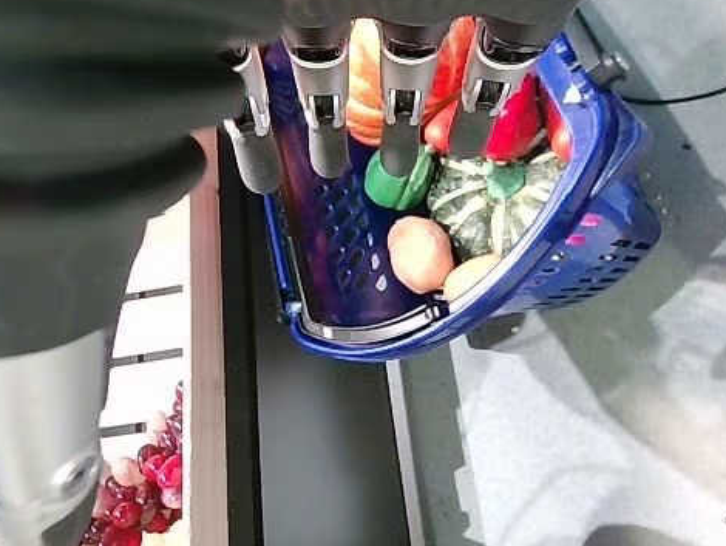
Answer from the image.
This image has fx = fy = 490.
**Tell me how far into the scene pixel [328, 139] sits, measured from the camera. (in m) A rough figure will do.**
0.17 metres.

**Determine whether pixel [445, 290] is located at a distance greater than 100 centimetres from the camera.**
No.

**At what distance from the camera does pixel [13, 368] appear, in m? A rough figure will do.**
0.06 metres.

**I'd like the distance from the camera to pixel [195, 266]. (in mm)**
419 millimetres.

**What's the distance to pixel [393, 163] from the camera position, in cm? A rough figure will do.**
18 centimetres.

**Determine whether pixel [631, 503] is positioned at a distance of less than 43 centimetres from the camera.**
No.

